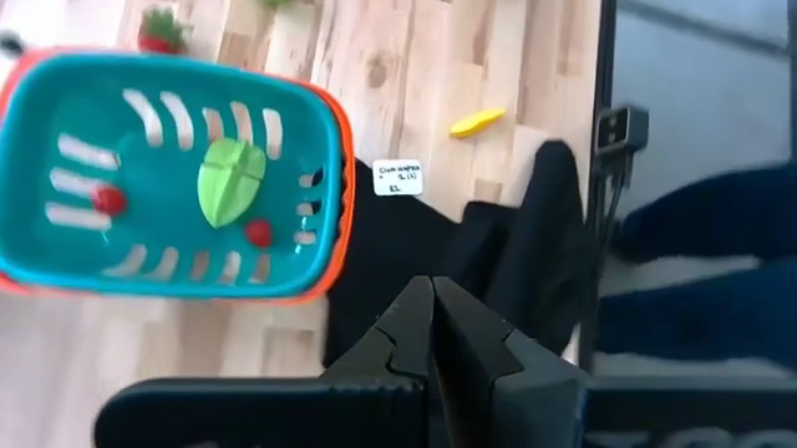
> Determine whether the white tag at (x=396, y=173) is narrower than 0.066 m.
Yes
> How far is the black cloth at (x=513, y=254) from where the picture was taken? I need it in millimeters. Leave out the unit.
388
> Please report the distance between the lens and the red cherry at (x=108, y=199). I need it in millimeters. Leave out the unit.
334
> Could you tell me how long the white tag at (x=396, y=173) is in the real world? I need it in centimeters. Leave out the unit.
5.0
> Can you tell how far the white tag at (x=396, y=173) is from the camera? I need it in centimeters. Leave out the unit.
40.4
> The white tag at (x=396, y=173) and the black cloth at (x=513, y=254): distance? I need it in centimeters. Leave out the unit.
13.9
